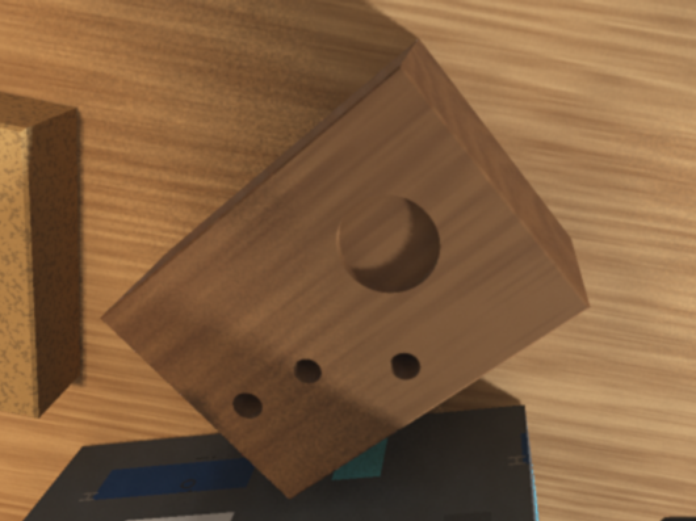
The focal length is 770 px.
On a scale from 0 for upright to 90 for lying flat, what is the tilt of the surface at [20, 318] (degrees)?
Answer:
90
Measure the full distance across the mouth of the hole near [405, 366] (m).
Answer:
0.006
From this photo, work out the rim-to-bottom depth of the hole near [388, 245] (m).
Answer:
0.003
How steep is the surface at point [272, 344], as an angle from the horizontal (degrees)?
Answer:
0
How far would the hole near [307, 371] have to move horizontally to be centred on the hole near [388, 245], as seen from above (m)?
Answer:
0.033
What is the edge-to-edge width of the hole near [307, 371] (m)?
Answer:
0.006
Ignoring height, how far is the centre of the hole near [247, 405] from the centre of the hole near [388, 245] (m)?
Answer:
0.049
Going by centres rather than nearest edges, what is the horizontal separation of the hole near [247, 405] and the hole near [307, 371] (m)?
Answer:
0.016
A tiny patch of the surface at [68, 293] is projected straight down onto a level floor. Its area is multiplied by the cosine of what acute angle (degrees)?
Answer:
90
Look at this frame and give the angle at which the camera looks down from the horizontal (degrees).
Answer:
66
